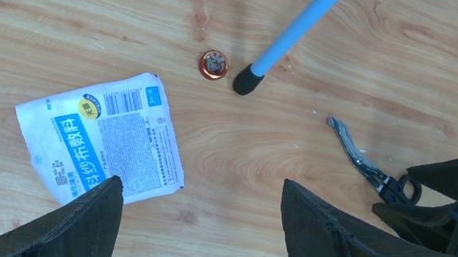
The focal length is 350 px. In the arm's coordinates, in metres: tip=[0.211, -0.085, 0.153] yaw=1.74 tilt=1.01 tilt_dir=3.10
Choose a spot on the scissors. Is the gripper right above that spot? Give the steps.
Scissors: pixel (389, 187)
Spot straight below the gripper: (147, 182)
Error right in the image ≈ 0.256 m
Error up in the image ≈ -0.005 m
Image right, in the arm's axes = (cos(yaw), sin(yaw)) = (cos(1.74), sin(1.74)) = (-0.168, 0.986)
Image up, in the arm's axes = (-sin(yaw), cos(yaw)) = (-0.986, -0.168)
Move = error right * image right + error up * image up = 0.256 * (-0.168, 0.986) + (-0.005) * (-0.986, -0.168) = (-0.038, 0.253) m
Goal = tip + move = (0.211, -0.085) + (-0.038, 0.253) = (0.173, 0.168) m
Distance to move = sqrt((-0.038)^2 + 0.253^2) = 0.256 m
Lined up (within 0.02 m)? 0.256 >= 0.02, so no
